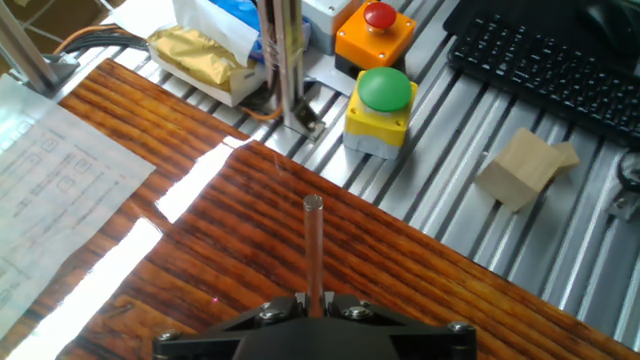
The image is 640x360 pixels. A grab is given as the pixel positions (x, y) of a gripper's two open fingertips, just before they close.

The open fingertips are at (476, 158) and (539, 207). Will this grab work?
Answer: Yes

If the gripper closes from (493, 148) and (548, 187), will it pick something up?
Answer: Yes

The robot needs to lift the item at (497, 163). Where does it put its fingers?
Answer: [[489, 149], [548, 192]]

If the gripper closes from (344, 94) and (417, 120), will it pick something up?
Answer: Yes

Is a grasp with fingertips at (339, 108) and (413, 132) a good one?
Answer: Yes

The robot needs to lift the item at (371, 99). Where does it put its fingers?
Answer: [[342, 96], [418, 115]]

